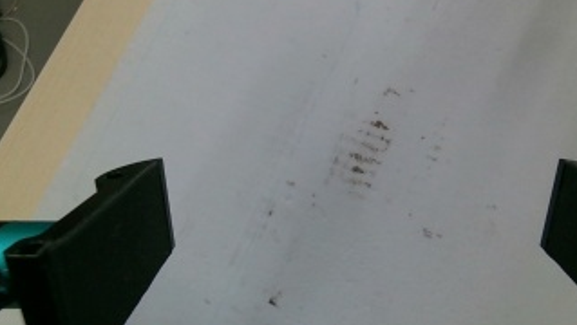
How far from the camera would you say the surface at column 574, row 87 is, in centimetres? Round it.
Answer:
32
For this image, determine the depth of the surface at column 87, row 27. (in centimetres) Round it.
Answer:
45
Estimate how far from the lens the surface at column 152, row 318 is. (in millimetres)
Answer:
353
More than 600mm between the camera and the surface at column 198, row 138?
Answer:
no
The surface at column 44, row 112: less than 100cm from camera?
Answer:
yes
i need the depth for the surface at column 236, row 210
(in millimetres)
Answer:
358
